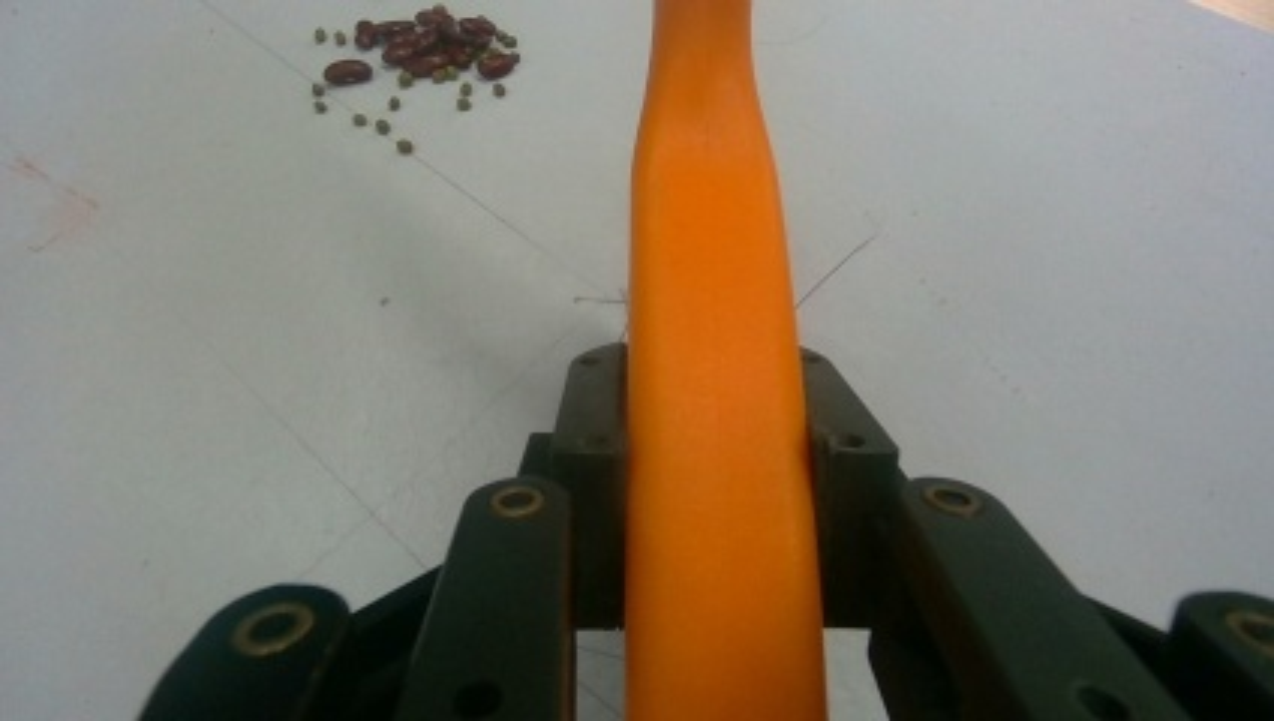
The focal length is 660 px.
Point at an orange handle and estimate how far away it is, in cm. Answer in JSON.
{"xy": [722, 617], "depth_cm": 7.2}
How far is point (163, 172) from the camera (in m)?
0.225
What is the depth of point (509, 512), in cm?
7.0
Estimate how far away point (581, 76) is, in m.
0.258
